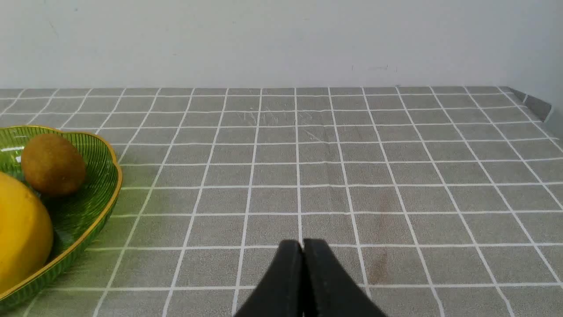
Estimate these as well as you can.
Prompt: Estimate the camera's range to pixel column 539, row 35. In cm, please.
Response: Approximately 53.1 centimeters.

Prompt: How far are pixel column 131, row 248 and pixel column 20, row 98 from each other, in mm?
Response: About 364 millimeters.

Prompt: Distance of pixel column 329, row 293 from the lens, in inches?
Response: The depth is 3.3 inches.

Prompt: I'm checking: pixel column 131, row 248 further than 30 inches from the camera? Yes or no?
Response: No.

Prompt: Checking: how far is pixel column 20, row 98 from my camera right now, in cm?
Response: Maybe 54.9 centimeters.

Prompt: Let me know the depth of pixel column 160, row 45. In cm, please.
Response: Approximately 54.4 centimeters.

